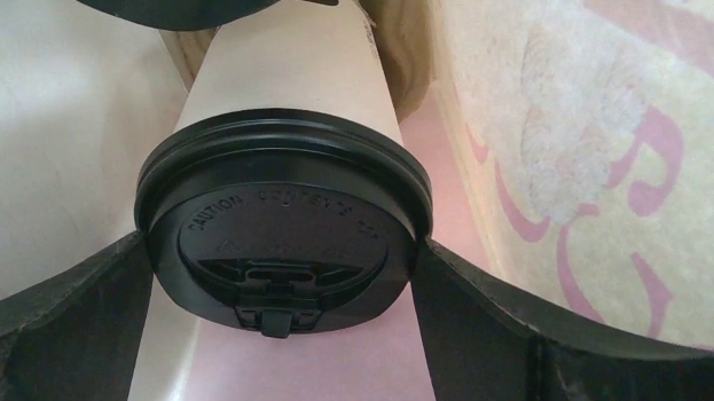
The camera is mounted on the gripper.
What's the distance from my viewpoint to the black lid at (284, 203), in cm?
12.1

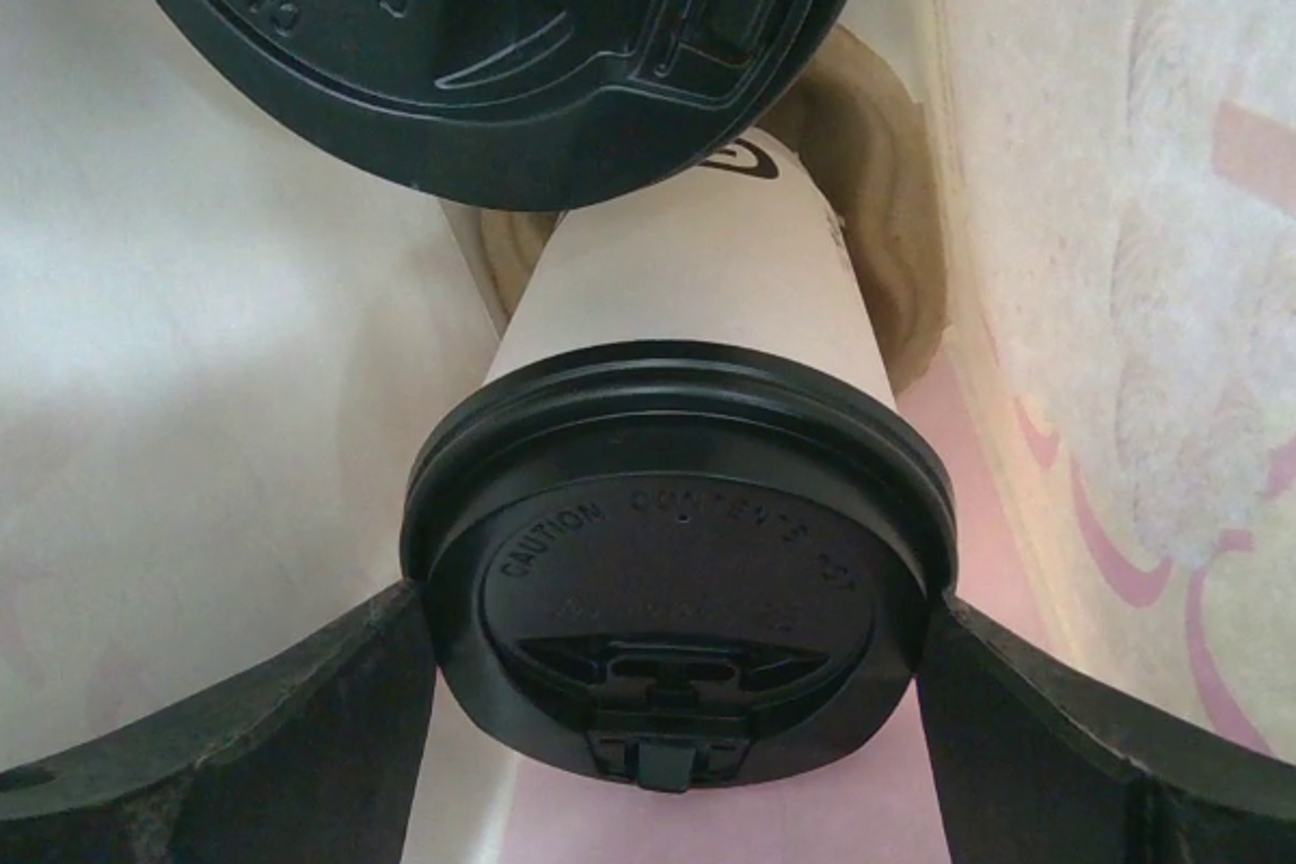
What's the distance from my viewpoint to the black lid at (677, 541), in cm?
12.5

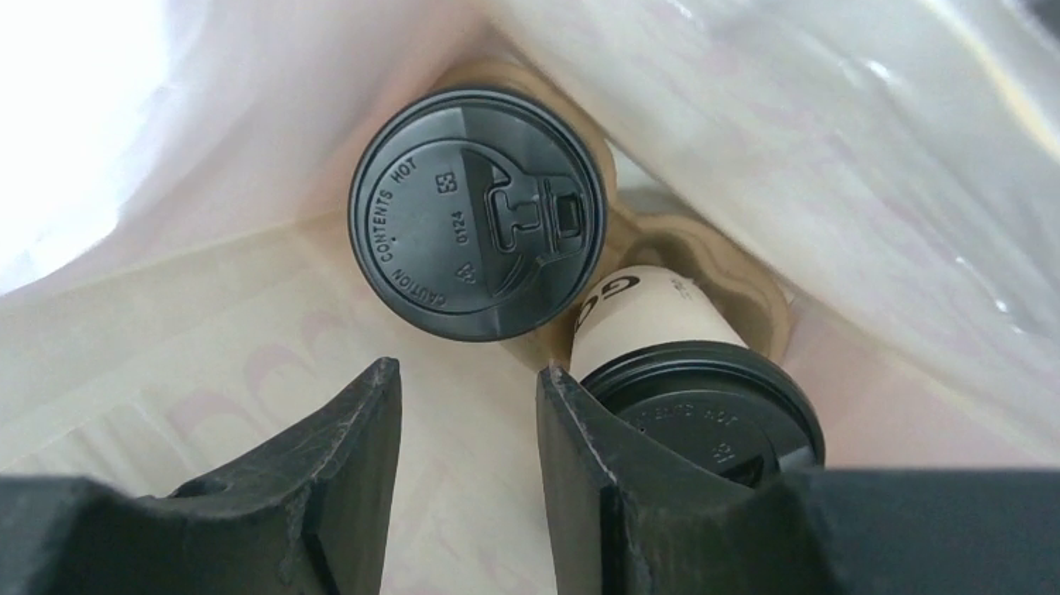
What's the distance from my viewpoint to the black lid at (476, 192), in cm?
19.1

